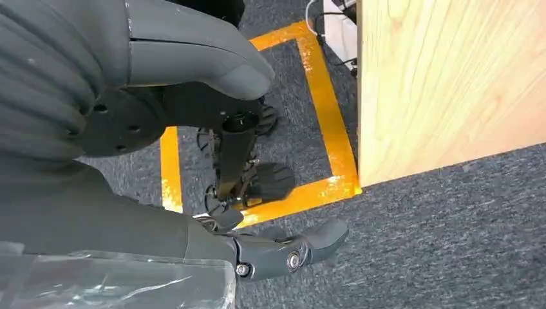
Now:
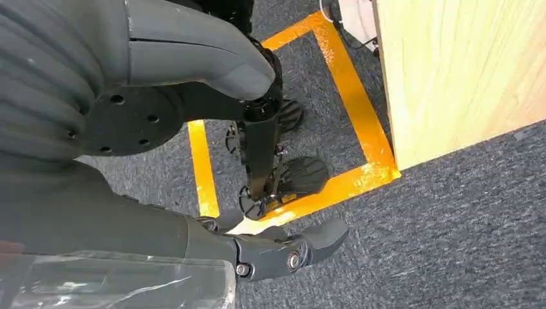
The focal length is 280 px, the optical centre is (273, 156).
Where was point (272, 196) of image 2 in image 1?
[238, 198]
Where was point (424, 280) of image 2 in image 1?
[371, 291]
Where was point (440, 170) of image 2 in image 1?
[397, 190]
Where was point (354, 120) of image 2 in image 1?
[325, 133]
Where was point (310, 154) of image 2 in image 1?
[279, 161]
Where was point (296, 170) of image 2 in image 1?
[264, 176]
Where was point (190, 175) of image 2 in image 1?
[156, 167]
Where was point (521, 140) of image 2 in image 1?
[467, 172]
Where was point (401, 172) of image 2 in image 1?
[362, 189]
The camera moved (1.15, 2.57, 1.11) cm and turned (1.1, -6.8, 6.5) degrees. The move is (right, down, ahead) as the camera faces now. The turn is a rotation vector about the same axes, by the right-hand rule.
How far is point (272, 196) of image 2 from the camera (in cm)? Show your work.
In image 1: (238, 198)
Lens distortion: small
With the camera's turn undone = (238, 198) rotated by (-1.1, 6.8, -6.5) degrees = (277, 205)
Disparity in y = 205 - 196 = 9 px, too small to triangulate
Depth by eye ≈ 68.8 cm
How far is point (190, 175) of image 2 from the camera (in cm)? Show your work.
In image 1: (156, 167)
Lens distortion: small
With the camera's turn undone = (156, 167) rotated by (-1.1, 6.8, -6.5) degrees = (195, 183)
Disparity in y = 183 - 175 = 8 px, too small to triangulate
Depth by eye ≈ 88.4 cm
